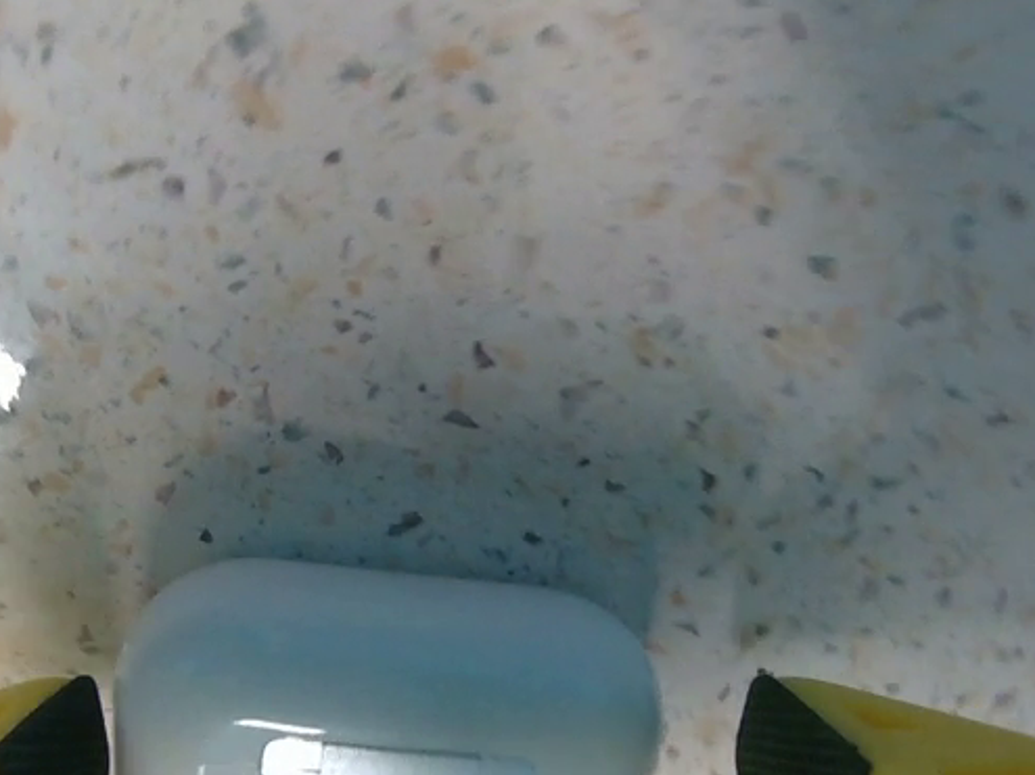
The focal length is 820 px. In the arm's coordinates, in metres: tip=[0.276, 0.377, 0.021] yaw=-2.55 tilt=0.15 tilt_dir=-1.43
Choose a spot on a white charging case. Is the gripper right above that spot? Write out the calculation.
White charging case: pixel (385, 732)
Where the gripper would land: (420, 719)
Offset right in the picture ≈ -0.005 m
Offset up in the picture ≈ 0.006 m
Picture right, in the arm's axes = (cos(yaw), sin(yaw)) = (cos(-2.55), sin(-2.55)) = (-0.830, -0.558)
Picture up, in the arm's axes = (-sin(yaw), cos(yaw)) = (0.558, -0.830)
Move = offset right × picture right + offset up × picture up = -0.005 × (-0.830, -0.558) + 0.006 × (0.558, -0.830) = (0.007, -0.002) m
Goal = tip + move = (0.276, 0.377) + (0.007, -0.002) = (0.283, 0.375) m
Distance to move = √(0.007² + (-0.002)²) = 0.007 m
Lined up (within 0.02 m)? 0.007 < 0.02, so yes
